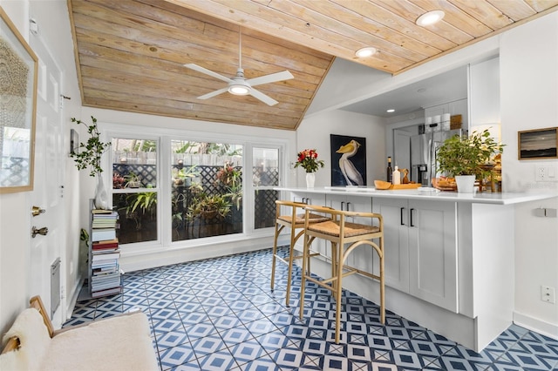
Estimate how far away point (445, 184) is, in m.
2.390
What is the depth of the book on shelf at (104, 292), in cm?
269.1
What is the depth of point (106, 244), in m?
2.730
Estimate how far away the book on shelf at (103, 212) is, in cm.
276.0
